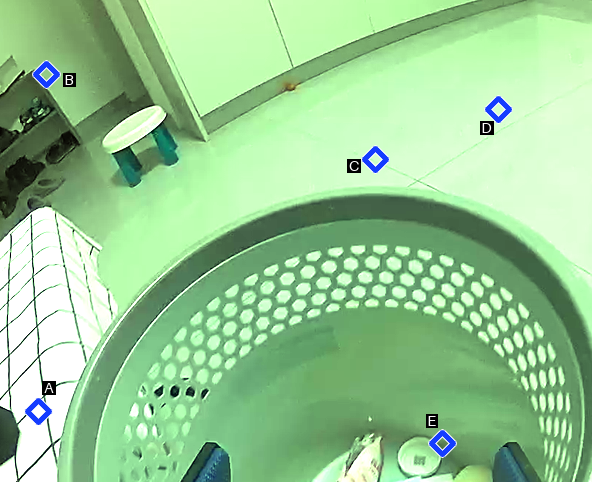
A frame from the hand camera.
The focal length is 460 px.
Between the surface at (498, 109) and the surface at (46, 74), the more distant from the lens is the surface at (46, 74).
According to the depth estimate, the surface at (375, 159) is 1.2 meters from the camera.
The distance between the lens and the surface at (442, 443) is 0.4 meters.
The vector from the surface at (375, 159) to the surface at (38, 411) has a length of 1.1 meters.
